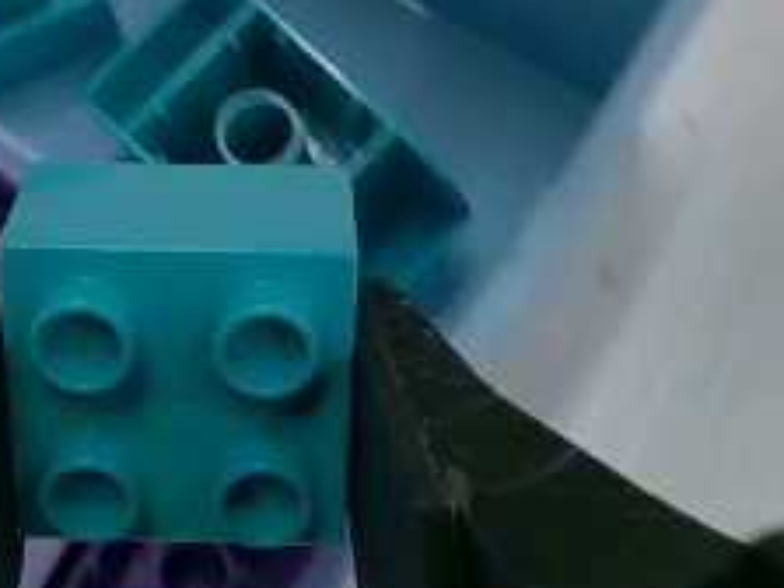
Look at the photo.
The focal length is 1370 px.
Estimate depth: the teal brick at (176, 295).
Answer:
0.119 m.
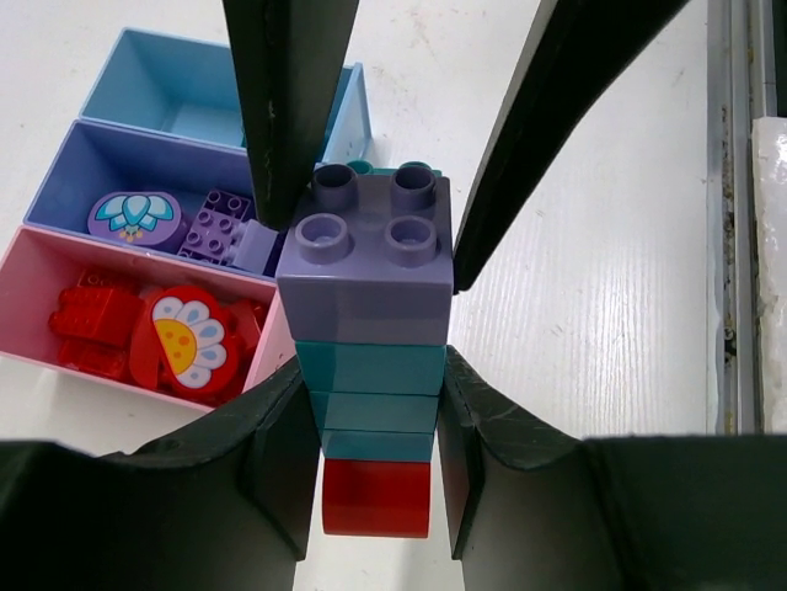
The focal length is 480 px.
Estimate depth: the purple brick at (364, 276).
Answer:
0.085 m.
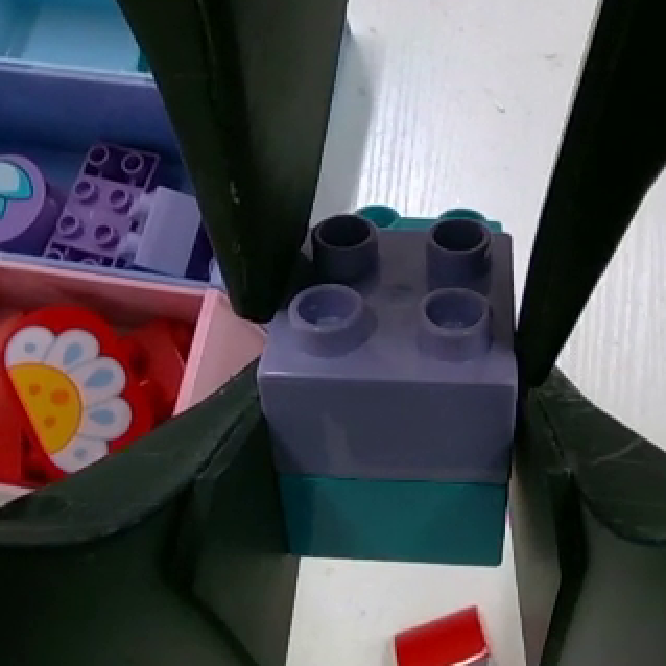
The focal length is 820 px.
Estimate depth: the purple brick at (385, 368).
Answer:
0.102 m.
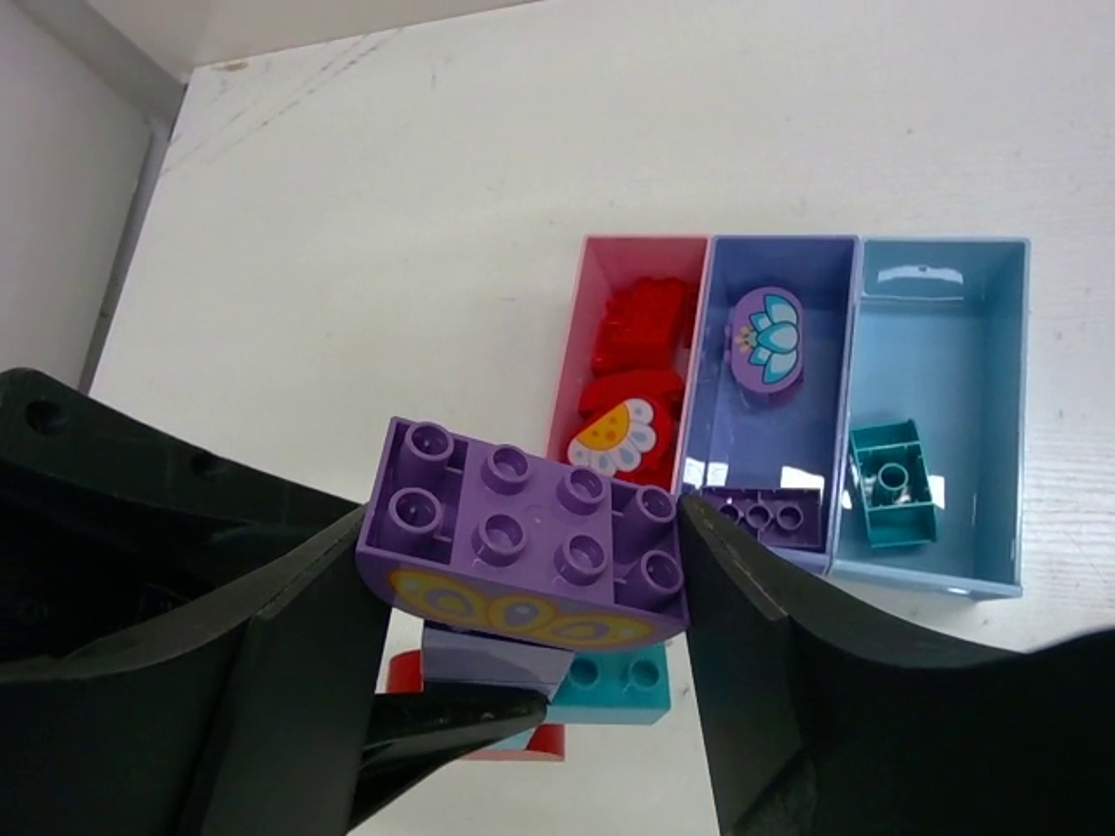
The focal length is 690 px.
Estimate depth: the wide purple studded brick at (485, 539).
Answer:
0.117 m.
